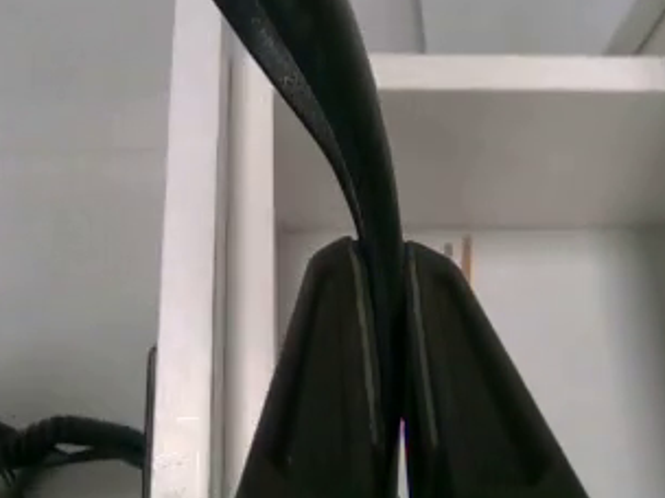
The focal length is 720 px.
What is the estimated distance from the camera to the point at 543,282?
405 millimetres

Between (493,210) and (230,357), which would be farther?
(493,210)

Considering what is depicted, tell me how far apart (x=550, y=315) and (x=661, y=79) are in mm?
140

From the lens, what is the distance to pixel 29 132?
85.8cm

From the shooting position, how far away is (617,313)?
395 millimetres

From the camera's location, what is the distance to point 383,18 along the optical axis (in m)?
0.835

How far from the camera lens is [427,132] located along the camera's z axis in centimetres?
34.2

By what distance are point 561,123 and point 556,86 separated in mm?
25

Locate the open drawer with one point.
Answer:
[215,221]

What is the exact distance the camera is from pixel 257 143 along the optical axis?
296mm

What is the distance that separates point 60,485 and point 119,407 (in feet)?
0.686

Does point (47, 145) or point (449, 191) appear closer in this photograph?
point (449, 191)

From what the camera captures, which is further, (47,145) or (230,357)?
(47,145)

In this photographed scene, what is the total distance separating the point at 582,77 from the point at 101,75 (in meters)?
0.711

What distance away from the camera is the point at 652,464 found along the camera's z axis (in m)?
0.359

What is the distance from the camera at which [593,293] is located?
1.314 feet

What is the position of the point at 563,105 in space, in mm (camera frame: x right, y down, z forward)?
(105, -64, 325)

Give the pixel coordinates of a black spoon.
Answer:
(285, 25)

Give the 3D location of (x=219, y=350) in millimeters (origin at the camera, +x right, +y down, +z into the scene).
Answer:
(-38, 34, 237)
